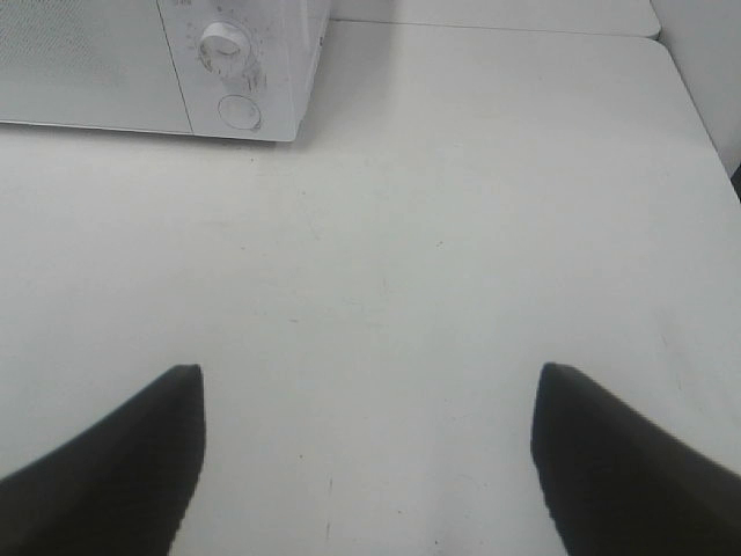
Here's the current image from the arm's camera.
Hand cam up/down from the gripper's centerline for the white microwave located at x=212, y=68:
Up.
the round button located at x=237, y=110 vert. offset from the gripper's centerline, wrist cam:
Up 11 millimeters.
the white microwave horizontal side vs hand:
Left.
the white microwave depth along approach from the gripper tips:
368 millimeters.
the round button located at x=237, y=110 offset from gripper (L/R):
Left 104 millimeters.
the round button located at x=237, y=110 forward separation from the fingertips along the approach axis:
407 millimeters.
